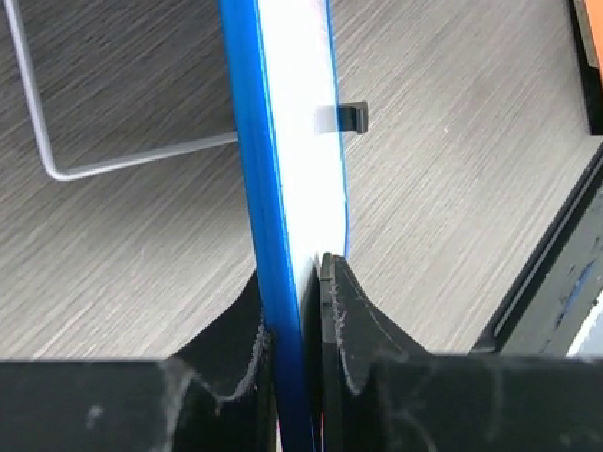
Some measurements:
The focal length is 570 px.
Query: From where this photo was taken, how far away is pixel x=379, y=314?
Result: 0.10 m
Query: How far does pixel x=181, y=290 lie from the point of view of this shot?
Result: 0.28 m
Query: In terms of distance from the camera, by what margin does pixel x=178, y=76 exceed pixel x=233, y=448?
Result: 0.20 m
Query: I want to know how far pixel x=262, y=214 is from the camera.
Result: 0.10 m
Query: How far back from the lens is pixel x=250, y=337?
Result: 0.09 m
